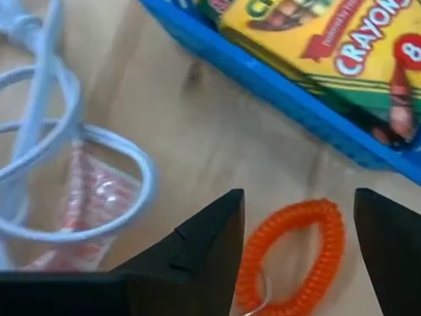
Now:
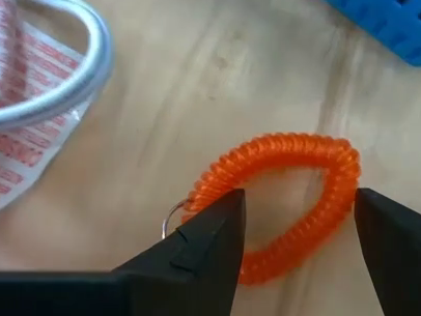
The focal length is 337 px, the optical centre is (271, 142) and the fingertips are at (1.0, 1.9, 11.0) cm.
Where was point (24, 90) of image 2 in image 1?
[97, 209]
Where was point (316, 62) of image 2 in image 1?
[297, 166]
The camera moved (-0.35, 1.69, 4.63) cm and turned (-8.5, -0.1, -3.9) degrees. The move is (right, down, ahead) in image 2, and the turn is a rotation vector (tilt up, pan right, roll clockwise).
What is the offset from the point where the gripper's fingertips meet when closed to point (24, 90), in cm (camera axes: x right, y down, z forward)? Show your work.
In image 1: (97, 209)
Lens distortion: small
Corrected for the turn = (97, 209) rotated by (8.5, 0.1, 3.9) degrees = (98, 146)
Shift in x = 98 - 24 = 74 px
Pixels from centre = 98 - 271 = -173 px
Depth = (focal length * move right - pixels from centre * move ahead) / shift = (337 * (-0.35) - (-173) * 4.63) / 74 = (-117.95 - (-800.99)) / 74 = 683.04 / 74 = 9.2 cm
Right of the camera = (x - centre x) * depth / focal length = (24 - 271) * 9.2 / 337 = -6.7 cm
Down from the camera = (y - centre y) * depth / focal length = (90 - 142) * 9.2 / 337 = -1.4 cm
From the fingertips = (right, down, depth) - fingertips = (-6.7, -1.4, 9.2) - (1.0, 1.9, 11.0) = (-7.7, -3.3, -1.8) cm
Between the fingers? no
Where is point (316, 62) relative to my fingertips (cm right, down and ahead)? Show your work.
In image 1: (297, 166)
Lens distortion: small
Corrected for the turn = (297, 166) rotated by (8.5, 0.1, 3.9) degrees = (298, 118)
Shift in y = 118 - 62 = 56 px
Pixels from centre = 118 - 142 = -24 px
Depth = (focal length * move down - pixels from centre * move ahead) / shift = (337 * 1.69 - (-24) * 4.63) / 56 = (569.53 - (-111.12)) / 56 = 680.65 / 56 = 12.2 cm
Right of the camera = (x - centre x) * depth / focal length = (316 - 271) * 12.2 / 337 = 1.6 cm
Down from the camera = (y - centre y) * depth / focal length = (62 - 142) * 12.2 / 337 = -2.9 cm
From the fingertips = (right, down, depth) - fingertips = (1.6, -2.9, 12.2) - (1.0, 1.9, 11.0) = (0.6, -4.8, 1.2) cm
Between the fingers? no
